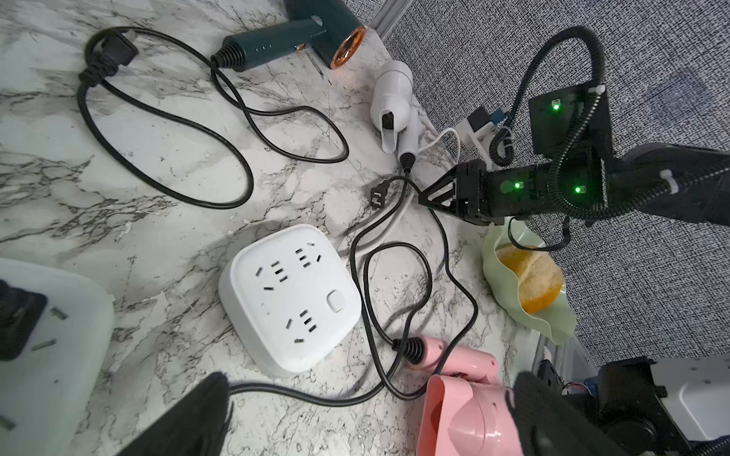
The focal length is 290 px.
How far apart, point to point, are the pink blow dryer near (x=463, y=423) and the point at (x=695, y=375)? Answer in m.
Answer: It comes to 0.255 m.
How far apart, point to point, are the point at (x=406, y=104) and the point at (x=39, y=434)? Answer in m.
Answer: It comes to 0.446 m.
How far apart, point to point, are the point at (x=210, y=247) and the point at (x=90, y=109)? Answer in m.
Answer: It comes to 0.124 m.
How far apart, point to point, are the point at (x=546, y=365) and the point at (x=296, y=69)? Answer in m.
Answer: It comes to 0.566 m.
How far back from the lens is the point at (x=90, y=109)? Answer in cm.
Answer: About 20.9 cm.
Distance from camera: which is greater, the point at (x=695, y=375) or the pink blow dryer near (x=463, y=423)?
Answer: The point at (x=695, y=375).
